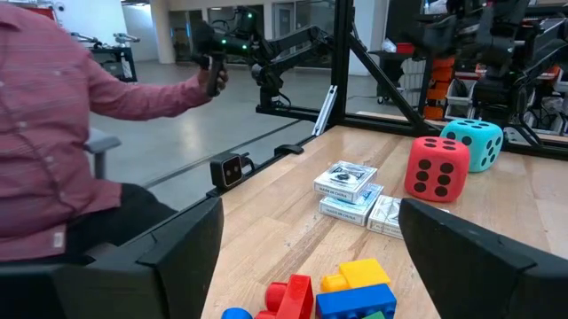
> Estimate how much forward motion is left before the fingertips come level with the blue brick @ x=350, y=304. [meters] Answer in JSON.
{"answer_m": 0.074}
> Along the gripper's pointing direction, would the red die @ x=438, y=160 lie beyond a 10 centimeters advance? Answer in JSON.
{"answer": true}
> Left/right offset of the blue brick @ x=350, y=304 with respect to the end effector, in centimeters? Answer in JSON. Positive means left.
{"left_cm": -4.0}
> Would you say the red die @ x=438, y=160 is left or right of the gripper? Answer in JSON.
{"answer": "right"}
